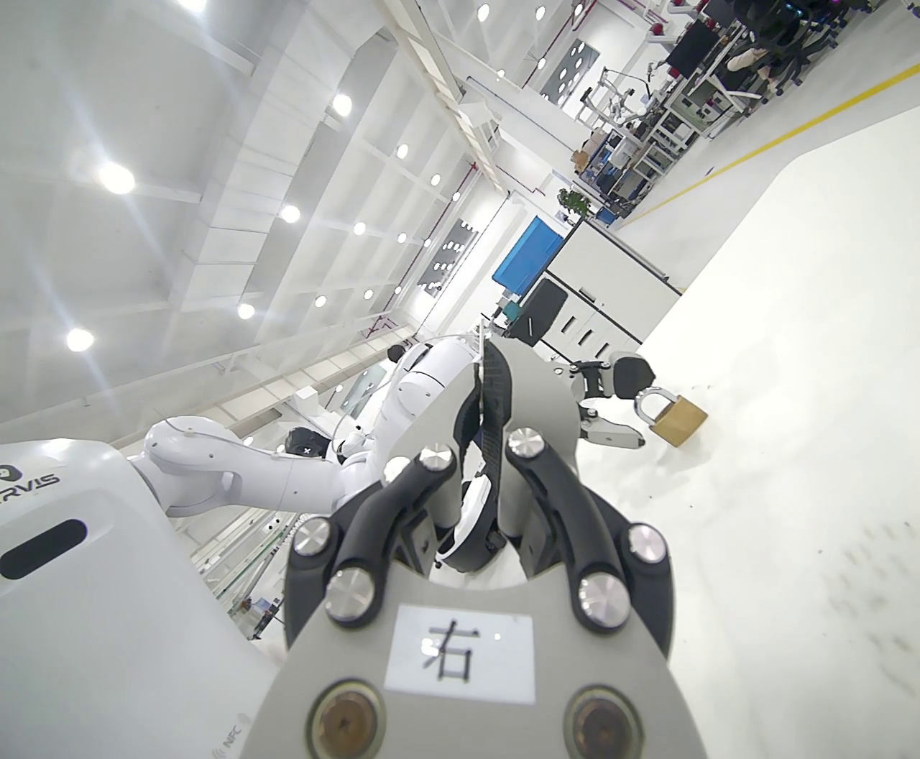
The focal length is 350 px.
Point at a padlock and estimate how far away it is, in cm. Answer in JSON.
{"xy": [678, 420], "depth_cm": 32.9}
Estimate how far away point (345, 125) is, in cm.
374.9
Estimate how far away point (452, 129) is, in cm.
551.7
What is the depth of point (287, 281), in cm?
444.8
